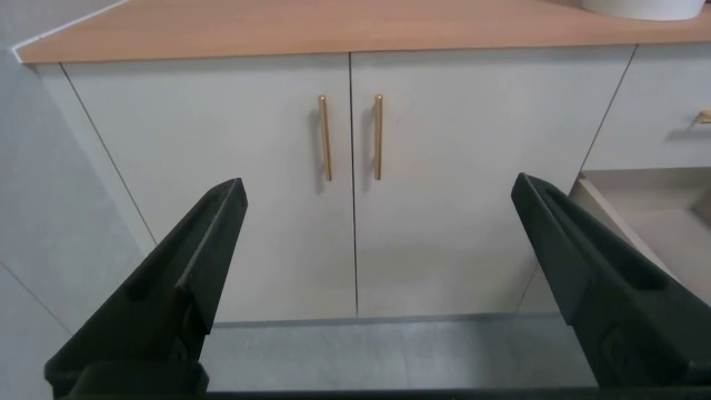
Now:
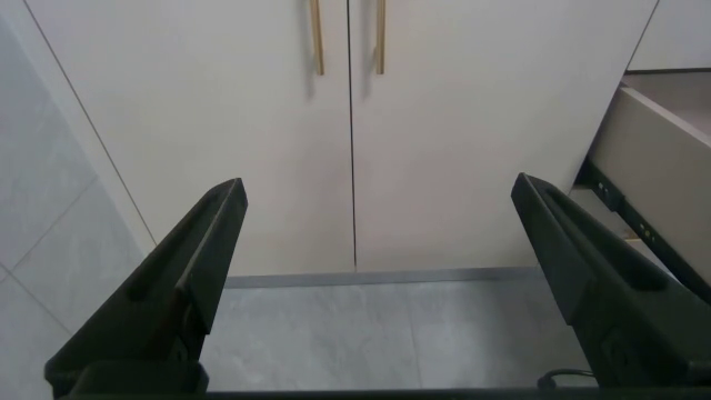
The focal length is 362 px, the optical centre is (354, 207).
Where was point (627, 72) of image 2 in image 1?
[583, 168]
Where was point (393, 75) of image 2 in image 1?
[390, 179]
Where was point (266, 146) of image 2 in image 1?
[281, 225]
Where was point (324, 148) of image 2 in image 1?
[330, 226]
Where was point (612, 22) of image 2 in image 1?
[568, 137]
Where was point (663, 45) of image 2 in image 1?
[611, 151]
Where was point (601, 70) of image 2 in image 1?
[561, 169]
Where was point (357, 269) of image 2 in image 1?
[358, 314]
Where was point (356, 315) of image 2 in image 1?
[356, 352]
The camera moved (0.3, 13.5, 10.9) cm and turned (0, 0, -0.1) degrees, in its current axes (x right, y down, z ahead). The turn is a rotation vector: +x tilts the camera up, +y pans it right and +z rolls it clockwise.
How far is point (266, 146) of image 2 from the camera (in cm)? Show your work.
In image 1: (281, 225)
Lens distortion: small
With the camera's turn undone = (281, 225) rotated by (0, 0, 0.1) degrees = (281, 225)
Parallax in y = 225 − 146 = 79 px
Pixels from centre = 225 − 207 = 18 px
Depth = (focal length × move down − pixels from centre × move ahead) ÷ parallax = (362 × 13.5 − 18 × 10.9) ÷ 79 = (4887 − 196.2) ÷ 79 = 4690.8 ÷ 79 = 59.4 cm
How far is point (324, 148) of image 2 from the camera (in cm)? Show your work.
In image 1: (330, 226)
Lens distortion: small
With the camera's turn undone = (330, 226) rotated by (0, 0, 0.1) degrees = (330, 226)
Parallax in y = 226 − 148 = 78 px
Pixels from centre = 226 − 207 = 19 px
Depth = (focal length × move down − pixels from centre × move ahead) ÷ parallax = (362 × 13.5 − 19 × 10.9) ÷ 78 = (4887 − 207.1) ÷ 78 = 4679.9 ÷ 78 = 60.0 cm
